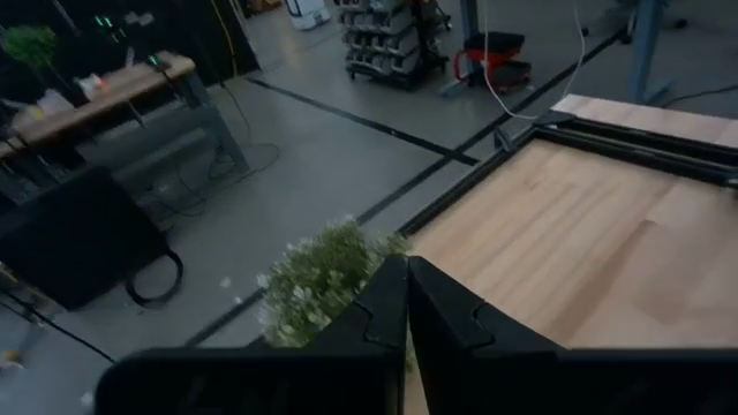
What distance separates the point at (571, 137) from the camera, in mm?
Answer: 695 mm
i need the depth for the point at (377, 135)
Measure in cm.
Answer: 274.2 cm
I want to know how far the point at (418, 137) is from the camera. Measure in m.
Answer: 2.569 m
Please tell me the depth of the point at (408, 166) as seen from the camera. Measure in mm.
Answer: 2334 mm
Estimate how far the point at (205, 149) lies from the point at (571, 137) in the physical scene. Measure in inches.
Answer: 115.5 in
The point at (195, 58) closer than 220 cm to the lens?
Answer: No
